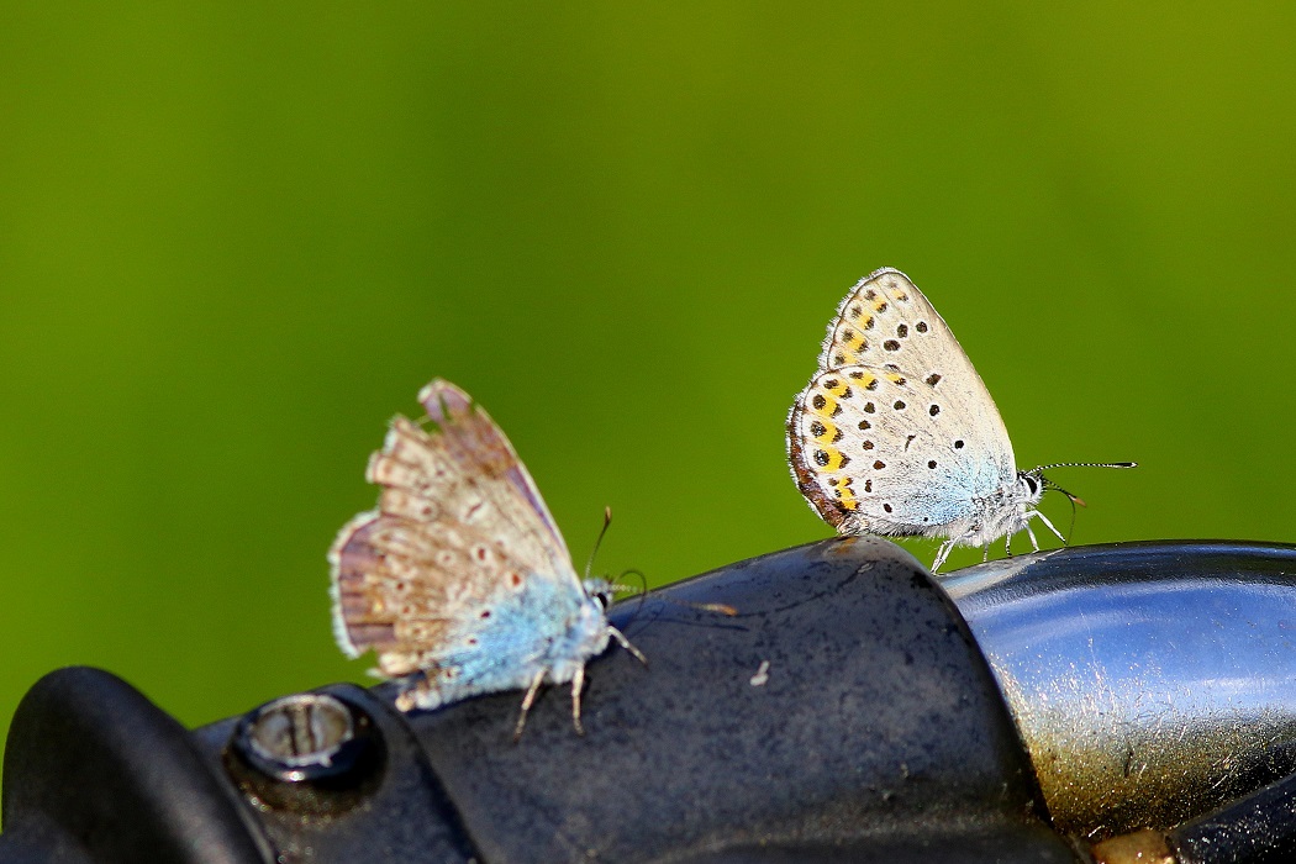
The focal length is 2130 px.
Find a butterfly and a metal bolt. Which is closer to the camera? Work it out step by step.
Butterfly: pixel (463, 569), depth: about 14.2 cm
Metal bolt: pixel (305, 753), depth: about 11.0 cm
Comparison: 11.0 < 14.2
Answer: metal bolt
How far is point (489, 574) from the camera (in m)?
0.142
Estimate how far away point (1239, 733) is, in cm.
13.1
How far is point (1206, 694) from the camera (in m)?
0.131
